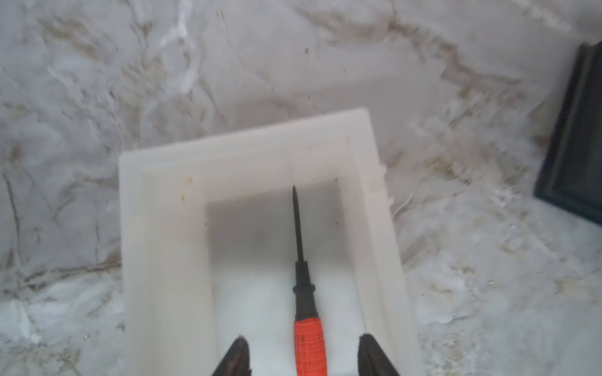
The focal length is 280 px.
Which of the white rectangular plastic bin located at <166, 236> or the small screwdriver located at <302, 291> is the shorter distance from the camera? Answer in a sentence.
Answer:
Of the small screwdriver located at <302, 291> and the white rectangular plastic bin located at <166, 236>, the one nearer the lens is the white rectangular plastic bin.
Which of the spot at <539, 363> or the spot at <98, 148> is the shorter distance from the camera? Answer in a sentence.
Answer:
Of the spot at <98, 148> and the spot at <539, 363>, the one nearer the lens is the spot at <539, 363>.
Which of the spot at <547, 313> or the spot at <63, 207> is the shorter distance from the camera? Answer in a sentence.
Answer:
Of the spot at <63, 207> and the spot at <547, 313>, the one nearer the lens is the spot at <547, 313>.
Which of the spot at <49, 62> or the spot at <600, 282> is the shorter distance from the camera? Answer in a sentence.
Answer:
Of the spot at <600, 282> and the spot at <49, 62>, the one nearer the lens is the spot at <600, 282>.
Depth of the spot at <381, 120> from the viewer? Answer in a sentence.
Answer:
Measured from the camera, the spot at <381, 120> is 209 mm away.
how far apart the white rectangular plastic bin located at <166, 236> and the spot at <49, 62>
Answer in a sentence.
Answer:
The distance from the white rectangular plastic bin located at <166, 236> to the spot at <49, 62> is 207 mm.
